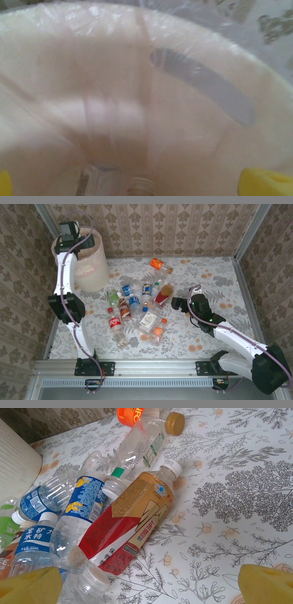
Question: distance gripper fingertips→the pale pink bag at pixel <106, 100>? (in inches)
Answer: 5.9

